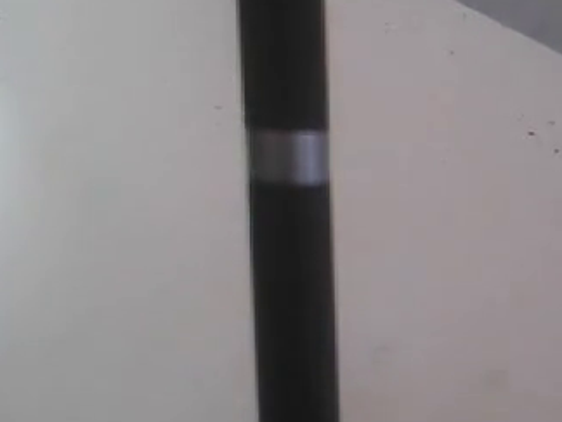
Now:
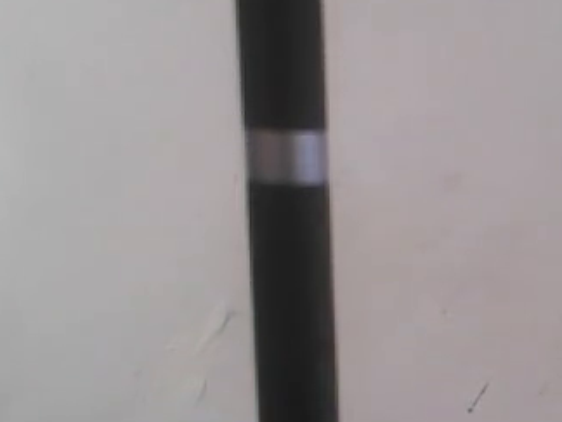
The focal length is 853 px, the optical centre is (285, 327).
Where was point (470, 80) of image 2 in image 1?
[540, 272]
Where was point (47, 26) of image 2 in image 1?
[126, 149]
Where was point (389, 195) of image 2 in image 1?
[444, 379]
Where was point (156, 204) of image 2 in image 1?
[205, 348]
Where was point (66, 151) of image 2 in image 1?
[123, 278]
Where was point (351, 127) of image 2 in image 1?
[413, 301]
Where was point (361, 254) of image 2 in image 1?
out of view
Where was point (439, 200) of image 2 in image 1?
[496, 394]
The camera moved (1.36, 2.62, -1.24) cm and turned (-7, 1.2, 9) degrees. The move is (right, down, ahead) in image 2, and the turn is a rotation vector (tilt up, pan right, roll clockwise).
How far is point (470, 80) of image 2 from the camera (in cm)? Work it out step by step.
Match in image 1: (540, 272)
Lens distortion: small
With the camera's turn undone = (540, 272) rotated by (7, -1.2, -9) degrees = (505, 128)
Parallax in y = 128 - 80 = 48 px
Pixels from centre = 128 - 327 = -199 px
Depth = (focal length · move down - pixels from centre · move ahead) / parallax = (853 · 2.62 - (-199) · (-1.24)) / 48 = (2234.86 - 246.76) / 48 = 1988.1 / 48 = 41.4 cm
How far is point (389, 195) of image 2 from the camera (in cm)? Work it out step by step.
Match in image 1: (444, 379)
Lens distortion: small
With the camera's turn undone = (444, 379) rotated by (7, -1.2, -9) degrees = (424, 251)
Parallax in y = 251 - 195 = 56 px
Pixels from centre = 251 - 327 = -76 px
Depth = (focal length · move down - pixels from centre · move ahead) / parallax = (853 · 2.62 - (-76) · (-1.24)) / 56 = (2234.86 - 94.24) / 56 = 2140.62 / 56 = 38.2 cm
